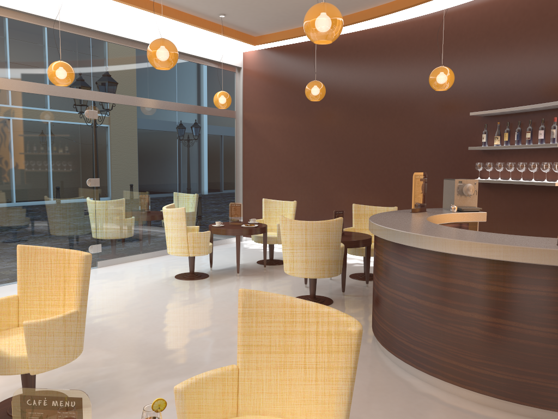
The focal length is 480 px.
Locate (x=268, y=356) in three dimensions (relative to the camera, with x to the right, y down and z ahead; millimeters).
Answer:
(-48, 663, 2182)

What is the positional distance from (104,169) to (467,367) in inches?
233

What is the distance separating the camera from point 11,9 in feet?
19.9

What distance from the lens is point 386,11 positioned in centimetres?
726

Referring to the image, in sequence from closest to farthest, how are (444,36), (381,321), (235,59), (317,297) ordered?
(381,321)
(317,297)
(444,36)
(235,59)

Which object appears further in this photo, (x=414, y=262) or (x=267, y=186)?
(x=267, y=186)

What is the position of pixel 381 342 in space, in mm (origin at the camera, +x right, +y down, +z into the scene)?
(859, 1114, 4039)

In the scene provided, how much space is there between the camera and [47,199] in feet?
21.8

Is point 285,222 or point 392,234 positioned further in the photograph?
point 285,222

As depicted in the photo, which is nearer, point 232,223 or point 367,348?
point 367,348

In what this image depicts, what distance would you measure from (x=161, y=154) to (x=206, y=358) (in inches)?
195

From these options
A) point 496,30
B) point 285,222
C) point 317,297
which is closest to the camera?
point 285,222

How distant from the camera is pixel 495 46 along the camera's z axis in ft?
20.4

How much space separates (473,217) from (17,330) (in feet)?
14.0

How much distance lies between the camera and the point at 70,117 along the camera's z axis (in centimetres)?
684

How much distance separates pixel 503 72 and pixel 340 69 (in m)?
2.90

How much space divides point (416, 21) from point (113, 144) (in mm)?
4968

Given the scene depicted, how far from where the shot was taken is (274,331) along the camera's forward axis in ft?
7.15

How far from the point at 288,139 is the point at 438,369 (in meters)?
6.26

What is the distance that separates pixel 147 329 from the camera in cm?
465

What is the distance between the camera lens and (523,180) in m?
5.92

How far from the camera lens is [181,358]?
3.95 m

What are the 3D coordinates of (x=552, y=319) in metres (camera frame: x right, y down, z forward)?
(1.66, 0.67, 2.93)
